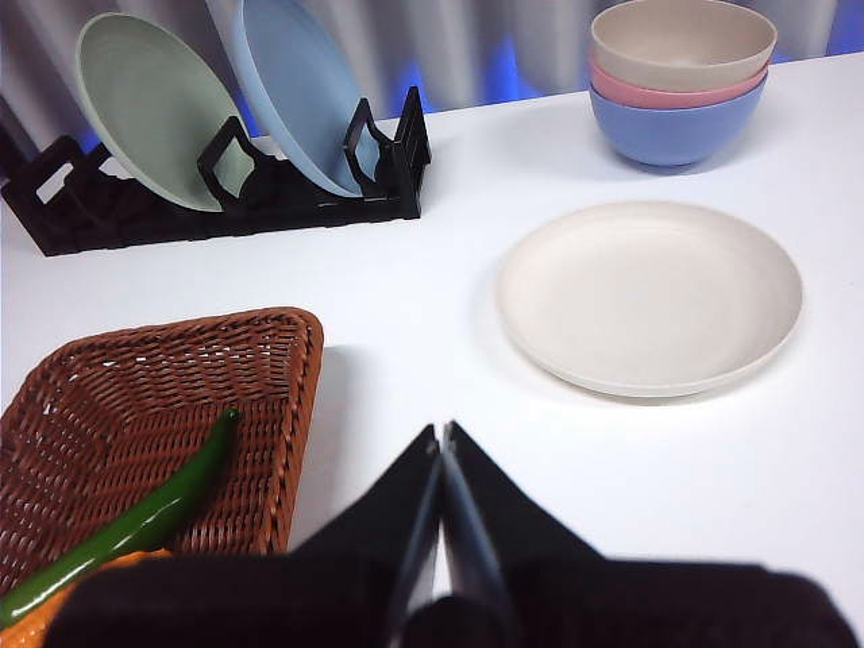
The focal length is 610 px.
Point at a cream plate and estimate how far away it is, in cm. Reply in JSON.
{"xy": [652, 294], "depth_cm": 43.6}
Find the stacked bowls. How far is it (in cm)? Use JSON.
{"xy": [679, 78], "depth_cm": 46.7}
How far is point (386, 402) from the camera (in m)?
0.41
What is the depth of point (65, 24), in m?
0.67
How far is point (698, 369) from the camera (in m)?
0.38
